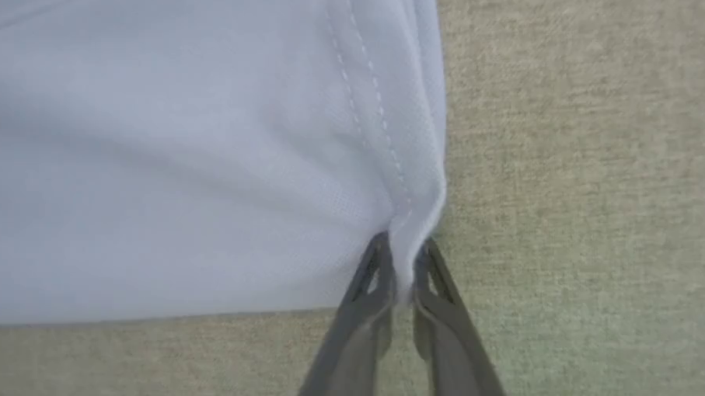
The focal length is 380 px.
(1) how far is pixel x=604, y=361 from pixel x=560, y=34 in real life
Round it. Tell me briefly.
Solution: Straight line: 0.08 m.
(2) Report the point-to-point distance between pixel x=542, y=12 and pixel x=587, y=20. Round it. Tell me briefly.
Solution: Somewhere around 0.01 m.
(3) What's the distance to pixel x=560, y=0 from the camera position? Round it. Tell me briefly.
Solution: It's 0.08 m away.
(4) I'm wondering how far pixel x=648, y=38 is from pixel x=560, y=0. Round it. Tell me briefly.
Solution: Somewhere around 0.02 m.
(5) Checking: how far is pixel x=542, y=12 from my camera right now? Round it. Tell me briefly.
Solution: The depth is 0.08 m.
